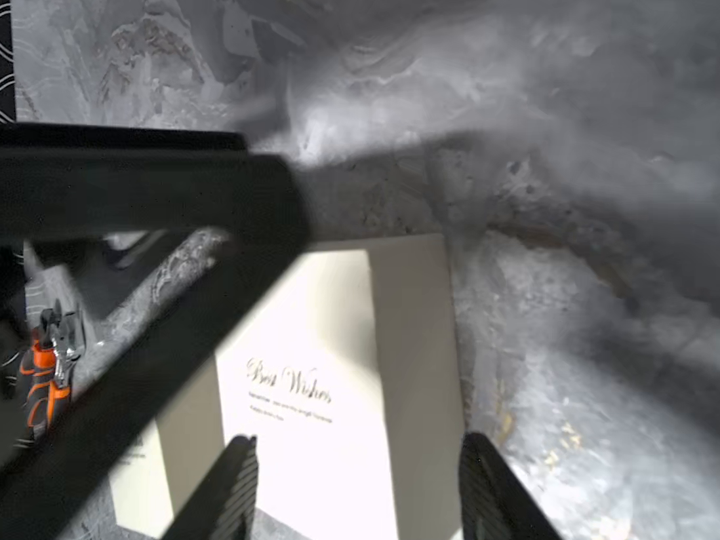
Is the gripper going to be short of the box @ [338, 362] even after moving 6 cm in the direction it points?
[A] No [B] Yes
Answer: A
